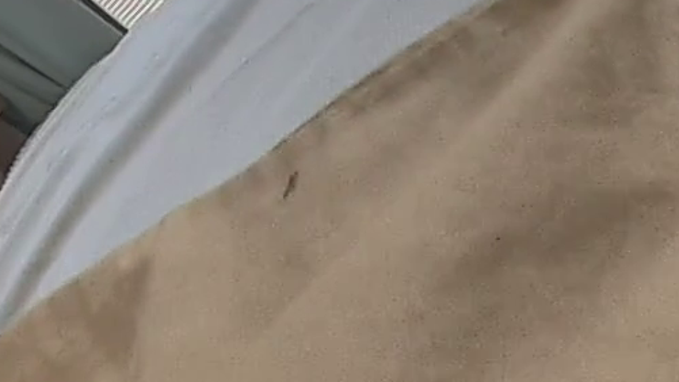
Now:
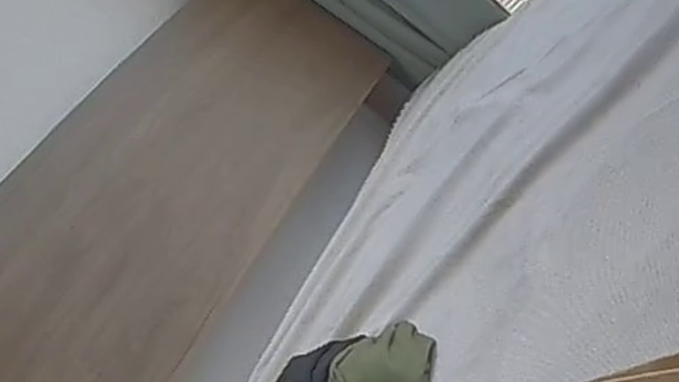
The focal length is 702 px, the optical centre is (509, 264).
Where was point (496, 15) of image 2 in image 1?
[116, 40]
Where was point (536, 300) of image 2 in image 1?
out of view
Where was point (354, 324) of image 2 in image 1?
out of view
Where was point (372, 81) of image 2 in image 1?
out of view
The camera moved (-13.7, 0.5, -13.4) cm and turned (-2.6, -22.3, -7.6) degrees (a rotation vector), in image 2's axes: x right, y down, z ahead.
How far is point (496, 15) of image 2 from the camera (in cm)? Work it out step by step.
Same point in image 1: (116, 40)
Lens distortion: too large to triangulate
Estimated depth ≈ 135.4 cm
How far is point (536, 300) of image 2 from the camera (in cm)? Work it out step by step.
Same point in image 1: out of view, so can't triangulate
Estimated depth ≈ 53.7 cm
